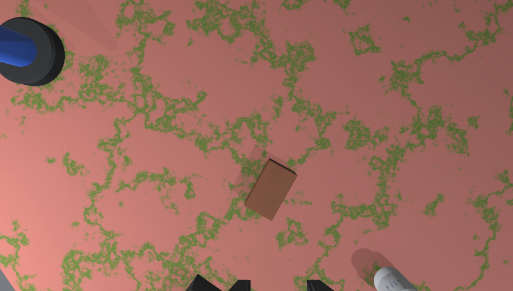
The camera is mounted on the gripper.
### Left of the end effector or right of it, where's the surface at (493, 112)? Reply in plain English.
Right, that's it.

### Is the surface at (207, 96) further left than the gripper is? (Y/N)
Y.

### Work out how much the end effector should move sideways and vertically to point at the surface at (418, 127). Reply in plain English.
I'd say 21.5 centimeters right and 9.1 centimeters up.

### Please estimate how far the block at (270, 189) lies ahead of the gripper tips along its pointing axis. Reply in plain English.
Around 20.3 centimeters to go.

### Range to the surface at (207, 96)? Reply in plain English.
About 36.7 centimeters.

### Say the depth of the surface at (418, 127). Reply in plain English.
About 36.5 centimeters.

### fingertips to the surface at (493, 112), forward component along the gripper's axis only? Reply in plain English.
23.1 centimeters ahead.

